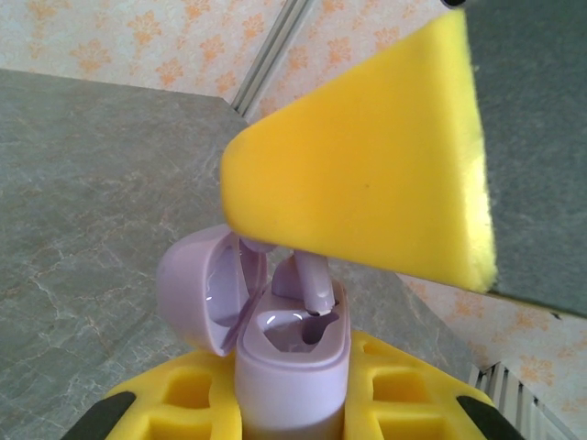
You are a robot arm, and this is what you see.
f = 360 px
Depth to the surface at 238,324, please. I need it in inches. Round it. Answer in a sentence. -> From where the picture was taken, the surface at 238,324 is about 3 in away.
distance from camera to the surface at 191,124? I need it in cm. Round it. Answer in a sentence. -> The surface at 191,124 is at a depth of 63 cm.
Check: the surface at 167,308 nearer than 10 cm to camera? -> Yes
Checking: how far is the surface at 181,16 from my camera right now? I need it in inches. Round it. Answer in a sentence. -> The z-distance from the camera to the surface at 181,16 is 23 in.
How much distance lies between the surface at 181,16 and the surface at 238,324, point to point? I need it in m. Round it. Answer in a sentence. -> Between the surface at 181,16 and the surface at 238,324, the distance is 0.64 m.
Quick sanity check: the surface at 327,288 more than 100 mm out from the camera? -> No
